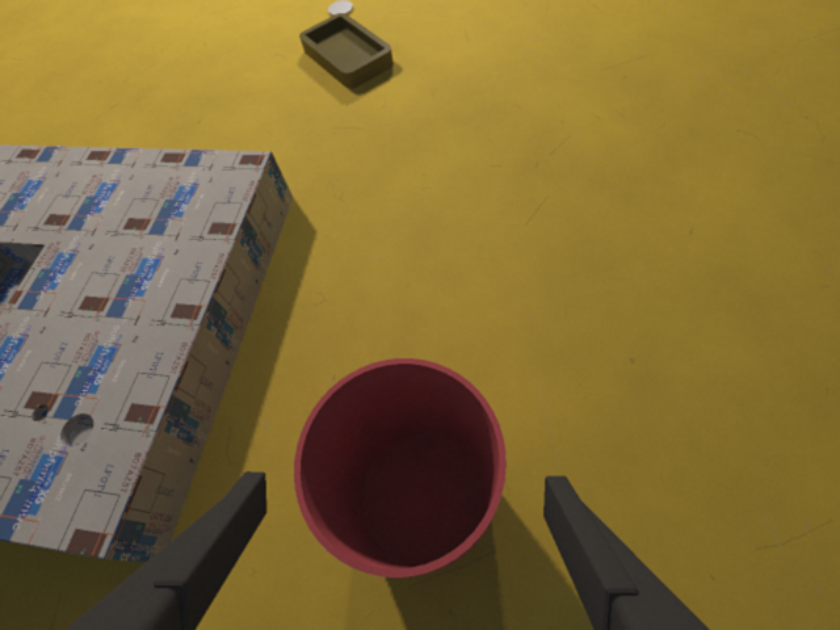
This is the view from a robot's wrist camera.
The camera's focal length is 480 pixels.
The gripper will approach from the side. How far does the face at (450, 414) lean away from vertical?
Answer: 3°
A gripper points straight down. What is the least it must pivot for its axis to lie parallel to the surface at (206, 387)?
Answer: 0°
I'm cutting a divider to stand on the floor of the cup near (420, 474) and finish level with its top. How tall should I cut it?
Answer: 7 centimeters
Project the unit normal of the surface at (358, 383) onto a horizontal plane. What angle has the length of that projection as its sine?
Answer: 88°
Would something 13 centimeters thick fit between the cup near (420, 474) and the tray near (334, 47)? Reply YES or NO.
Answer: YES
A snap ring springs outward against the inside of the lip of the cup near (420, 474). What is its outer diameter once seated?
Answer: 6 centimeters
